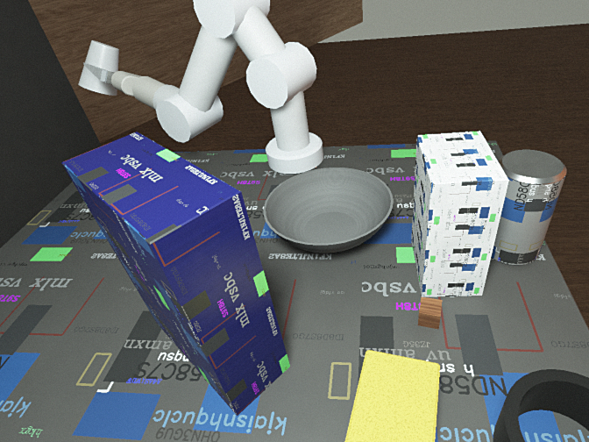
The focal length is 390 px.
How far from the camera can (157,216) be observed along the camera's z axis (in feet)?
0.821

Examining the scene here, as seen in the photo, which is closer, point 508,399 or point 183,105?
point 508,399

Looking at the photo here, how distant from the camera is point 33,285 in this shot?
0.545 m

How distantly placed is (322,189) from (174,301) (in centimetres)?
34.7

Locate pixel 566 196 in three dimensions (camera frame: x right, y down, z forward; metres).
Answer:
(1.345, -0.126, 1.829)

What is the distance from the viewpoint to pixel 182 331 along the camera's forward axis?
32.9 cm

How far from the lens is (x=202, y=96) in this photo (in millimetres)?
656

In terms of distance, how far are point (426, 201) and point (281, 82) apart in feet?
1.014

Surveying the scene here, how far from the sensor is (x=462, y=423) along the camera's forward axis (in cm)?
32.1

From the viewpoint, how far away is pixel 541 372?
0.967 feet

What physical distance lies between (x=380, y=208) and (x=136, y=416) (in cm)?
35.9

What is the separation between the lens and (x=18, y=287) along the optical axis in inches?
21.53

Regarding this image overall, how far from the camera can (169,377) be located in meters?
0.403

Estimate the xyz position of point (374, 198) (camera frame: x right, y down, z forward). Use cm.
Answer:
(11.3, -3.2, 53.9)

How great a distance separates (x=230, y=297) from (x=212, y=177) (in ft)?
0.290

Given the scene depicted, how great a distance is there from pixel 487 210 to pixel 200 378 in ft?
1.050

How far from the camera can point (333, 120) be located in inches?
112.41

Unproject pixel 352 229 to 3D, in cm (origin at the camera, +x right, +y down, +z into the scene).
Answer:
(8.0, 1.1, 53.1)

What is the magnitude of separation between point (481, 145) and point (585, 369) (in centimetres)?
22.8
